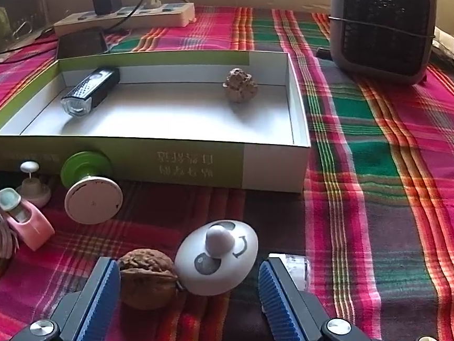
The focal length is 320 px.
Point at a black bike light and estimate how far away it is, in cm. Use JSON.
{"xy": [89, 90], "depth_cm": 27.1}
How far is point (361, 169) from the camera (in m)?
0.200
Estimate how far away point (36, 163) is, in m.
0.213
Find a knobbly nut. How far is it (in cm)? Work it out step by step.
Pixel: (239, 85)
Edges: (232, 102), (247, 72)
Size in pixels = sqrt((247 - 232)**2 + (102 - 72)**2) = 34 px
True size ~ 2.8 cm
Distance = focal length * true size / size in pixels = 320 * 2.8 / 34 = 26.4 cm
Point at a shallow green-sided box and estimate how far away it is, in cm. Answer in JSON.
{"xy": [272, 164], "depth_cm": 17.9}
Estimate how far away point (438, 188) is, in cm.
17.9
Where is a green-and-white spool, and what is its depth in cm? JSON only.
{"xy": [89, 193], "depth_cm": 17.2}
